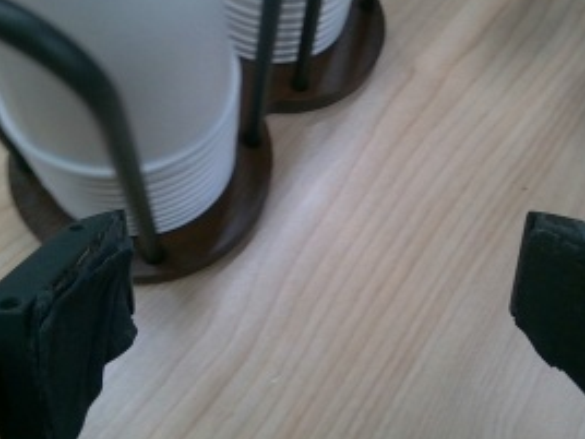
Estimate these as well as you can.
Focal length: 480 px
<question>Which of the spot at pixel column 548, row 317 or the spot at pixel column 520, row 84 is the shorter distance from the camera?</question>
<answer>the spot at pixel column 548, row 317</answer>
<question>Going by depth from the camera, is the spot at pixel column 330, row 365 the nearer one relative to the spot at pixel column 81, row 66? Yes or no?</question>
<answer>no</answer>
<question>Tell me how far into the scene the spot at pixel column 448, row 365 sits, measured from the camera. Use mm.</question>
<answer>187 mm</answer>
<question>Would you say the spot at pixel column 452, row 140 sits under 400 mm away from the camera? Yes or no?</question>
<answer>yes</answer>
